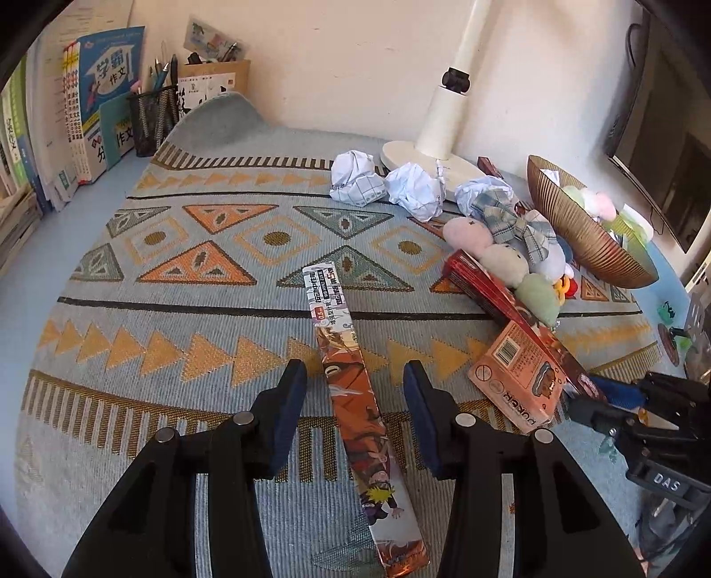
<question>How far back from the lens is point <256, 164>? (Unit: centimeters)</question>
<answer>Estimated at 25.6 cm.</answer>
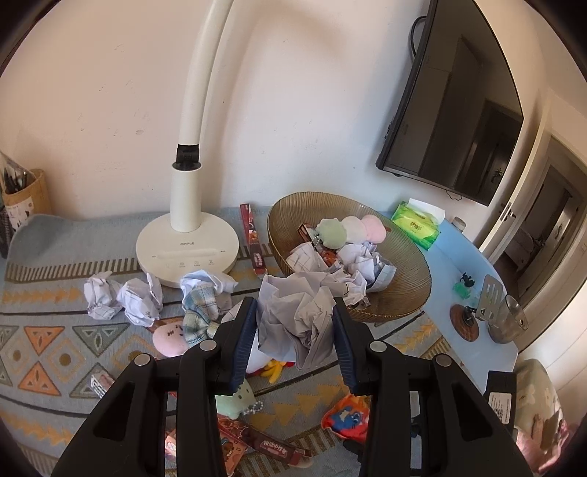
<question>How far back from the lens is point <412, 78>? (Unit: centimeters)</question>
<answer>Estimated at 25.9 cm.</answer>
